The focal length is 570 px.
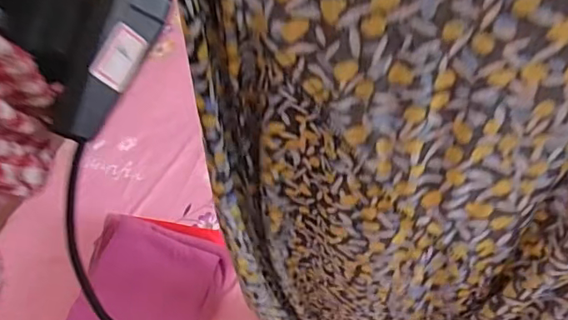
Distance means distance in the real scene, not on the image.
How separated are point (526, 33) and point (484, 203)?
14.7cm

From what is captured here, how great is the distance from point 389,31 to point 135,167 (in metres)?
0.856

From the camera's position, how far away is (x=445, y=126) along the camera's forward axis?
1.243ft

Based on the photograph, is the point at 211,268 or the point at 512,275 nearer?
the point at 512,275

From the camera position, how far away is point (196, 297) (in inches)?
34.79

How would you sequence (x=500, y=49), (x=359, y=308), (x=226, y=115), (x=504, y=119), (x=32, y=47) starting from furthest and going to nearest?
(x=359, y=308) → (x=226, y=115) → (x=504, y=119) → (x=500, y=49) → (x=32, y=47)

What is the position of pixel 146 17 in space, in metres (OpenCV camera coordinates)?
(-0.055, -0.056, 0.236)

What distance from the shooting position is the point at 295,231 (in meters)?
0.558

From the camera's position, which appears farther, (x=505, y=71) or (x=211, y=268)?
(x=211, y=268)

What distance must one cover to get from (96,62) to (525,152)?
0.908 ft

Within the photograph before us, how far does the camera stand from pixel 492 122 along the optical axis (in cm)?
36.0

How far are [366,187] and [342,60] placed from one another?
0.117m

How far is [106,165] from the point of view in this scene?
109.7cm

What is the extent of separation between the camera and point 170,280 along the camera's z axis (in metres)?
0.884

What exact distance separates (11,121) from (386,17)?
0.672ft

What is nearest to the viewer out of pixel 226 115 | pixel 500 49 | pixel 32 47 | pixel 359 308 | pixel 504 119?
pixel 32 47

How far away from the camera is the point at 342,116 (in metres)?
0.385

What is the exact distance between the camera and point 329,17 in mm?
333

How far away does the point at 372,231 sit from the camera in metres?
0.468

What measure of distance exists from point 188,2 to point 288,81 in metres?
0.082

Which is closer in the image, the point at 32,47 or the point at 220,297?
the point at 32,47

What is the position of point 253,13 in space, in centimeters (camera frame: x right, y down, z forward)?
(-1.9, -8.8, 35.8)

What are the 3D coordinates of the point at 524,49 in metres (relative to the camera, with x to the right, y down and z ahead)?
(0.132, -0.060, 0.319)
